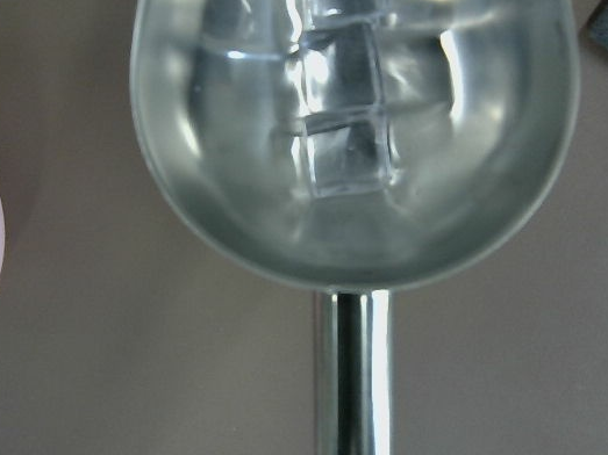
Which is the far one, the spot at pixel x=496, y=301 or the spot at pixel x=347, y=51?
spot at pixel x=496, y=301
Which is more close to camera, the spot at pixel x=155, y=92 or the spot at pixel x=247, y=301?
spot at pixel x=155, y=92
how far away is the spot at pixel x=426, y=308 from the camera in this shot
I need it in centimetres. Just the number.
31.9
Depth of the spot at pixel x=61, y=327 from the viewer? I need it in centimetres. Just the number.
33.8
